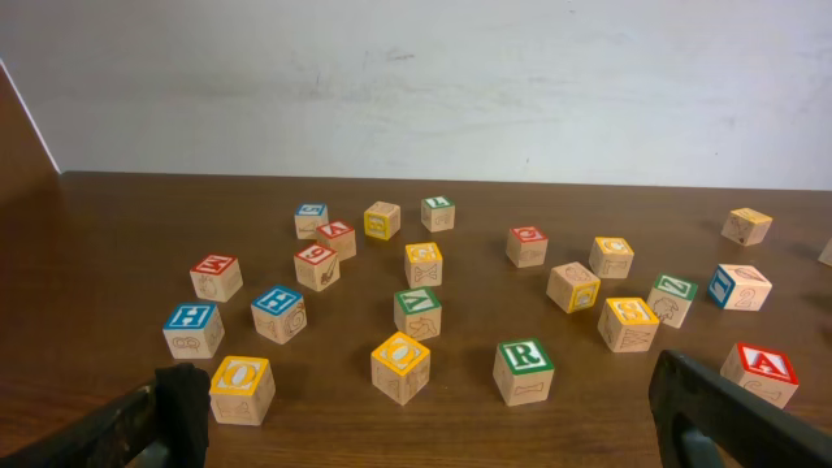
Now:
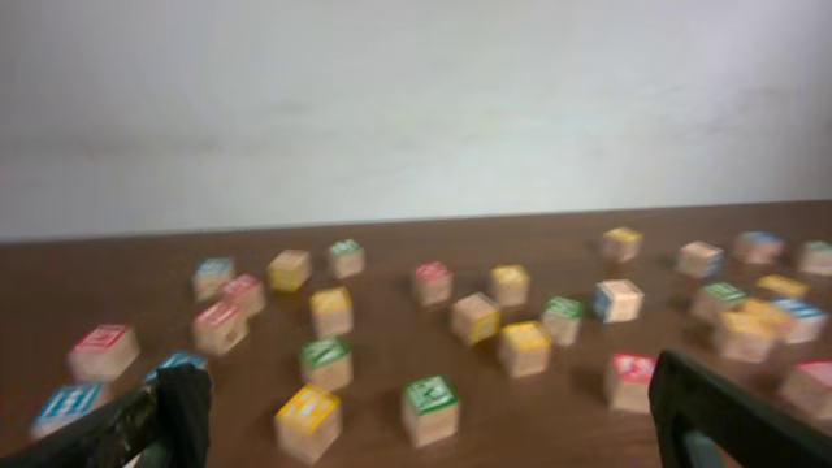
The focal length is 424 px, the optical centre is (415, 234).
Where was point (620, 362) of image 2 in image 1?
[745, 353]
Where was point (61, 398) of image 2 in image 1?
[183, 312]
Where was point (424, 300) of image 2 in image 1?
[517, 264]
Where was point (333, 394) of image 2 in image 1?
[422, 344]
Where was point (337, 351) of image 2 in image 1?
[430, 302]
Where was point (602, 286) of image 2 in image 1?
[722, 270]
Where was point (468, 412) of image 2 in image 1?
[561, 381]
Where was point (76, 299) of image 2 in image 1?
[190, 229]
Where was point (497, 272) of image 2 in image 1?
[599, 242]
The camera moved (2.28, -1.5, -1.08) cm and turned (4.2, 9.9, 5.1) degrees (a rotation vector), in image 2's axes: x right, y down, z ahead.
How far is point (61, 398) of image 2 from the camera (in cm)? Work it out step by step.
In image 1: (183, 312)
Lens distortion: small
With the camera's turn undone = (183, 312) rotated by (-4.2, -9.9, -5.1) degrees = (82, 383)
Disparity in x = 82 − 61 = 21 px
Pixels from centre = 82 − 415 = -333 px
Depth = (focal length × move right − pixels from centre × move ahead) / disparity = (424 × 2.28 − (-333) × (-1.08)) / 21 = (966.72 − 359.64) / 21 = 607.08 / 21 = 28.9 cm
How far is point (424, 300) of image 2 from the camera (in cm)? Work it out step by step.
In image 1: (517, 264)
Lens distortion: small
With the camera's turn undone = (517, 264) rotated by (-4.2, -9.9, -5.1) degrees = (446, 288)
Disparity in x = 446 − 424 = 22 px
Pixels from centre = 446 − 415 = 31 px
Depth = (focal length × move right − pixels from centre × move ahead) / disparity = (424 × 2.28 − 31 × (-1.08)) / 22 = (966.72 − (-33.48)) / 22 = 1000.2 / 22 = 45.5 cm
